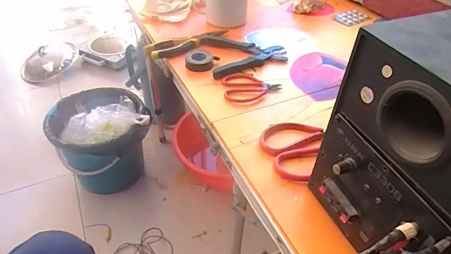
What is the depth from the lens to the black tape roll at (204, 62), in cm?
64.4
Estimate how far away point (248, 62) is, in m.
0.67
